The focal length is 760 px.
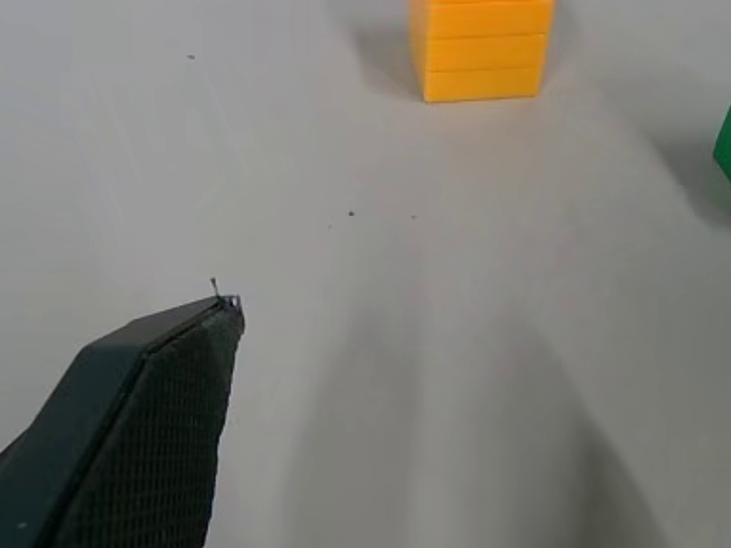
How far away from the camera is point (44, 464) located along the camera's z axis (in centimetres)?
6.4

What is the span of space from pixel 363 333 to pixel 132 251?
54 mm

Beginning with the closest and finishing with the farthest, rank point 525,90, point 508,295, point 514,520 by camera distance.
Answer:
point 514,520, point 508,295, point 525,90

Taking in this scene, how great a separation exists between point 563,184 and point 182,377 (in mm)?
121

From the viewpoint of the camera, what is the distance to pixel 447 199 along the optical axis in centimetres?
17.4

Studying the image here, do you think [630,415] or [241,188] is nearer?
[630,415]

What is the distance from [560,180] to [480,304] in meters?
0.05

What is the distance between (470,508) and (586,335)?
4.4 centimetres

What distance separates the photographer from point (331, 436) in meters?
0.13

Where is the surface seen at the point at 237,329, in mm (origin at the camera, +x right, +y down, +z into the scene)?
(-17, 7, 103)

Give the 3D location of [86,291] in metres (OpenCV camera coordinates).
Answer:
(-0.055, 0.003, 0.156)

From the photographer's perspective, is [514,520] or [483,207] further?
[483,207]

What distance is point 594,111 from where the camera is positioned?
0.647 feet

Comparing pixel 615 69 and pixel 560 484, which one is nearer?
pixel 560 484

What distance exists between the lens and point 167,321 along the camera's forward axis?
88mm

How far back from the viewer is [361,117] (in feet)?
0.65

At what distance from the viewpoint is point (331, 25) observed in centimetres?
22.9

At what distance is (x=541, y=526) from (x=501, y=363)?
3.2 cm

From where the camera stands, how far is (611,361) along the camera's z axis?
13.9cm

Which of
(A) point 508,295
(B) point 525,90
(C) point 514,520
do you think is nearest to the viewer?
(C) point 514,520

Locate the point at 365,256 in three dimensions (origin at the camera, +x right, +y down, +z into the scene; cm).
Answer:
(0.0, -0.4, 16.2)

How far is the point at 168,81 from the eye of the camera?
0.688 ft

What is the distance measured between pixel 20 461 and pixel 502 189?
13.2cm
